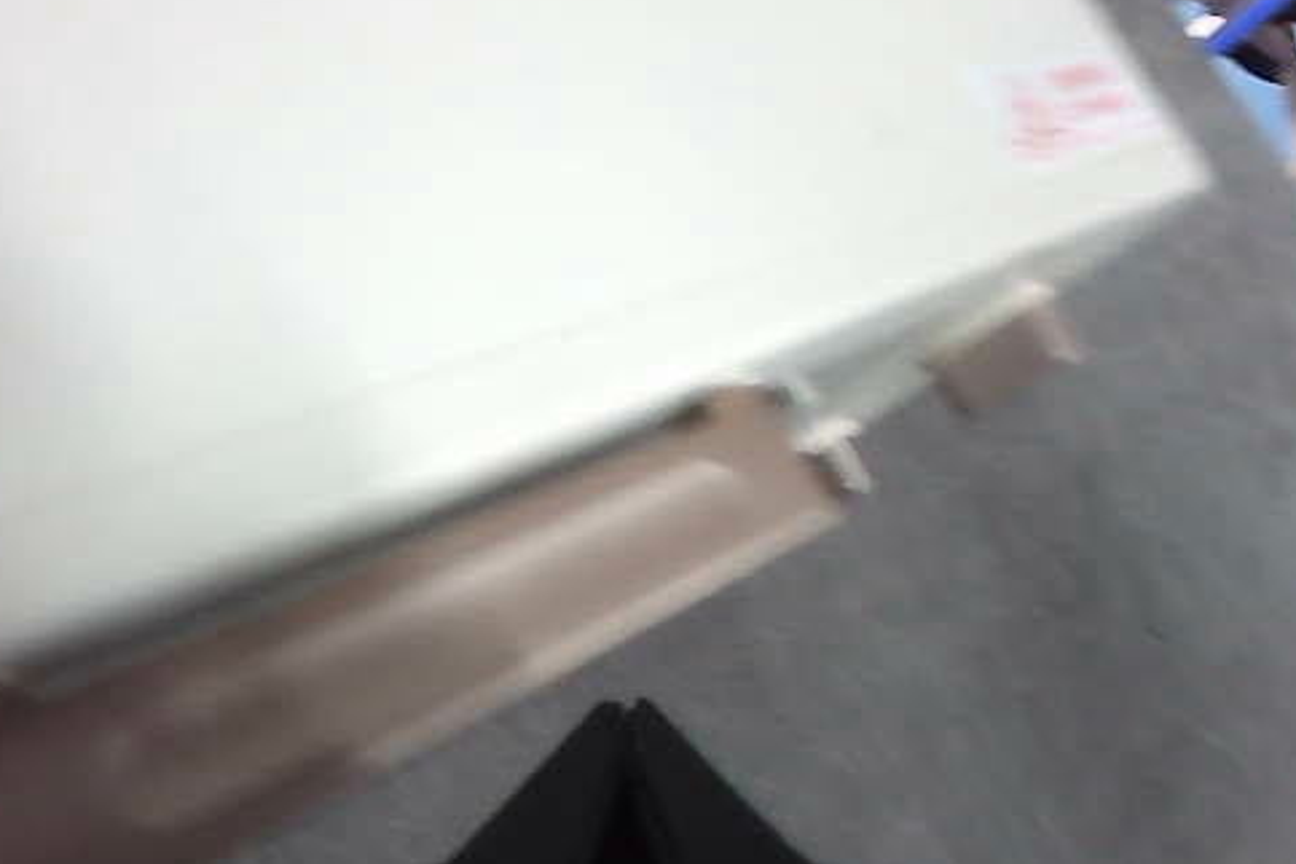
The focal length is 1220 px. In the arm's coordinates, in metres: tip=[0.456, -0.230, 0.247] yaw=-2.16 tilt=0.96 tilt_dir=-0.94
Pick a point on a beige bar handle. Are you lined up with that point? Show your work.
Beige bar handle: pixel (390, 626)
Going straight down, the gripper lands at: (533, 846)
Gap right in the picture ~ -0.018 m
Gap up in the picture ~ 0.027 m
Picture right, in the arm's axes = (cos(yaw), sin(yaw)) = (cos(-2.16), sin(-2.16)) = (-0.556, -0.831)
Picture up, in the arm's axes = (-sin(yaw), cos(yaw)) = (0.831, -0.556)
Move = gap right * picture right + gap up * picture up = -0.018 * (-0.556, -0.831) + 0.027 * (0.831, -0.556) = (0.032, 0.000) m
Target = tip + move = (0.456, -0.230) + (0.032, 0.000) = (0.488, -0.230) m
Length of the move = sqrt(0.032**2 + 0.000**2) = 0.032 m
Lined up (within 0.02 m)? 0.032 >= 0.02, so no
